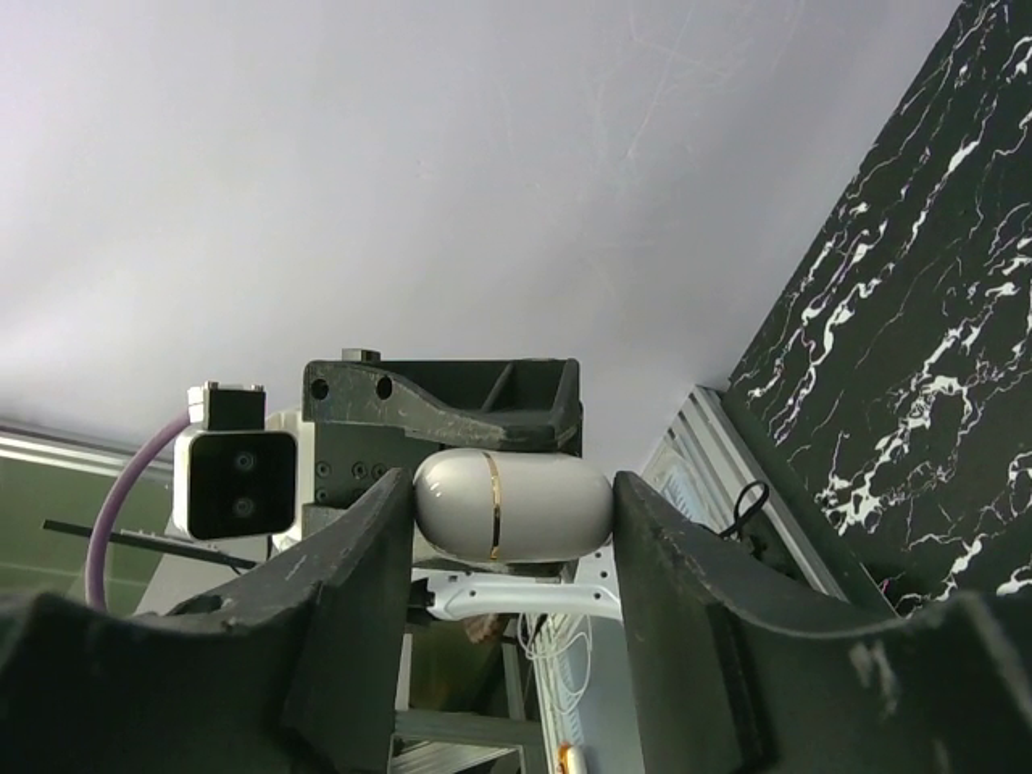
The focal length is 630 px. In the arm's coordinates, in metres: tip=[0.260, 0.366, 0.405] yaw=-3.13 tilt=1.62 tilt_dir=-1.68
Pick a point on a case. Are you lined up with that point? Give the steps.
Case: pixel (513, 503)
Where the gripper would land if it went straight down: right of the picture
Error right in the picture ≈ 0.010 m (measured parallel to the ground, though from here the point appears left of the landing spot)
Error up in the picture ≈ -0.017 m
Picture right, in the arm's axes = (cos(yaw), sin(yaw)) = (cos(-3.13), sin(-3.13)) = (-1.000, -0.012)
Picture up, in the arm's axes = (-sin(yaw), cos(yaw)) = (0.012, -1.000)
Move = error right · picture right + error up · picture up = 0.010 · (-1.000, -0.012) + (-0.017) · (0.012, -1.000) = (-0.010, 0.017) m
Goal = tip + move = (0.260, 0.366) + (-0.010, 0.017) = (0.250, 0.383) m
Distance to move = √((-0.010)² + 0.017²) = 0.01972 m
Lined up (within 0.02 m)? 0.01972 < 0.02, so yes
